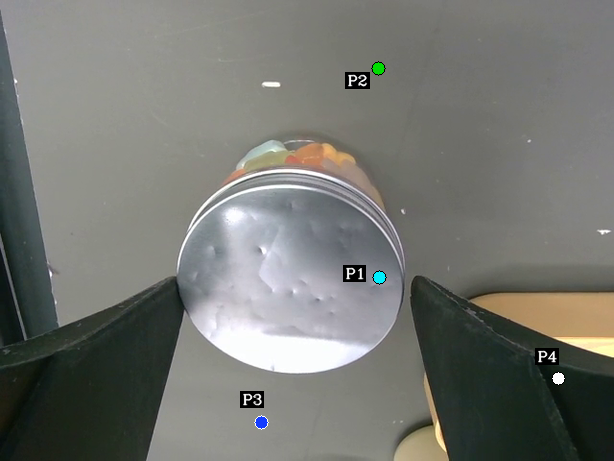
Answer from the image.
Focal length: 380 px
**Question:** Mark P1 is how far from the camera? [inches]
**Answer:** 5.3

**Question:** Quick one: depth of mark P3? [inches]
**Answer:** 11.0

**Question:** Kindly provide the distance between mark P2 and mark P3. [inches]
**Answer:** 9.9

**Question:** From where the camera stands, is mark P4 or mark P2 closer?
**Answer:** mark P4

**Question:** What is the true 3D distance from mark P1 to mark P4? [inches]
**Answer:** 2.9

